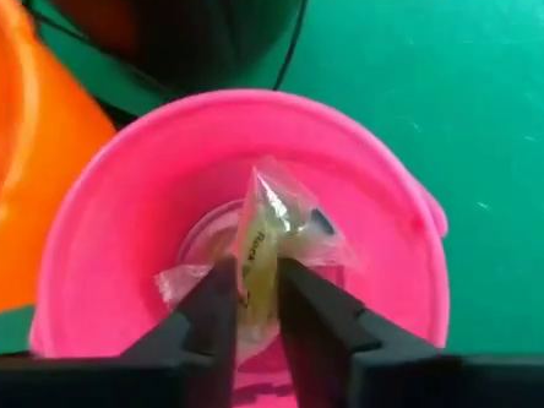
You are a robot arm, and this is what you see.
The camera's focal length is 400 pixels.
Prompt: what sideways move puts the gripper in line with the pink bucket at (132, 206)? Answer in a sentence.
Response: My estimate is 5.5 centimeters to the left.

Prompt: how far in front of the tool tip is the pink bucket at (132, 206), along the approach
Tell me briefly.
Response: The pink bucket at (132, 206): 8.2 centimeters.

